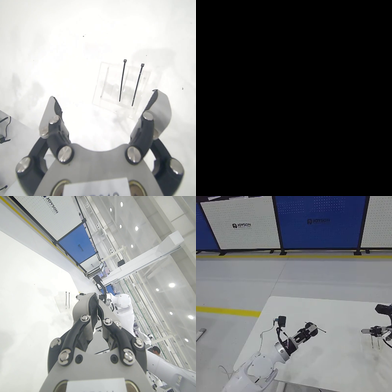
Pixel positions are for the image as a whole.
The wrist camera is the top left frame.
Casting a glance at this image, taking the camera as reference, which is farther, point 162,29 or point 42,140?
point 162,29

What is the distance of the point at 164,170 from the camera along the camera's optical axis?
0.220ft

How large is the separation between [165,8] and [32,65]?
385 mm

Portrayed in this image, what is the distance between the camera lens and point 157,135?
2.87 inches

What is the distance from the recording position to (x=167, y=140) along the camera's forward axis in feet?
0.626

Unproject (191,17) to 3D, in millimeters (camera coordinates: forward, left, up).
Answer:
(132, -157, 134)

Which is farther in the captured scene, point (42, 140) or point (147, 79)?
point (147, 79)

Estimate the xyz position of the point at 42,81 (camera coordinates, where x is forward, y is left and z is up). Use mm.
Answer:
(307, 185, 59)

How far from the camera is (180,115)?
171 millimetres

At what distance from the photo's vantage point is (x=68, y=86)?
267mm

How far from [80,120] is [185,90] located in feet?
0.847

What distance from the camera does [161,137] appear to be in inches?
7.64

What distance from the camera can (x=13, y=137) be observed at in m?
2.032

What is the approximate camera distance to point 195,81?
150 millimetres

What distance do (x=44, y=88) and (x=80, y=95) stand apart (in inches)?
5.70

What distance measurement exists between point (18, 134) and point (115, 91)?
97.44 inches

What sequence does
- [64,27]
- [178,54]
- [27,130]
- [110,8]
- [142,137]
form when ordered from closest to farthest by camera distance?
1. [142,137]
2. [178,54]
3. [110,8]
4. [64,27]
5. [27,130]
